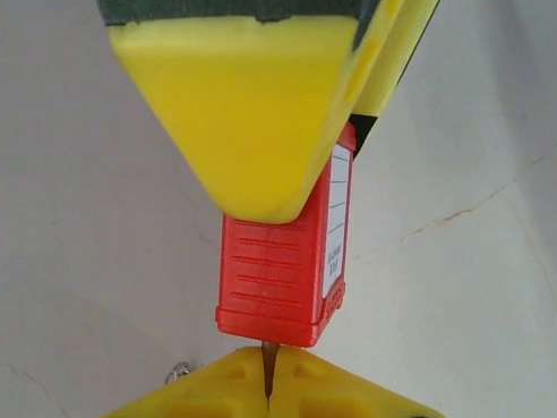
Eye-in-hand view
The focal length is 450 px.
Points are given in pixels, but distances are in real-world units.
(1) how far is it the point at (519, 276) to the point at (77, 173)
Solution: Estimated: 28.9cm.
(2) Give me the depth of the point at (231, 131).
Solution: I'd say 6.5cm.
(3) Work out how far the point at (231, 131) is from the point at (163, 222).
Solution: Somewhere around 23.4cm.
(4) Could you check if the point at (16, 256) is closer to the camera than 60cm? Return a boolean.
Solution: True
(5) how far away is the point at (163, 222) from the camera in this shot
Solution: About 28.8cm from the camera.
(6) Report the depth value at the point at (172, 93).
Solution: 6.2cm.
(7) Is the point at (286, 372) more than 10cm from where the picture was taken? Return a boolean.
Solution: False
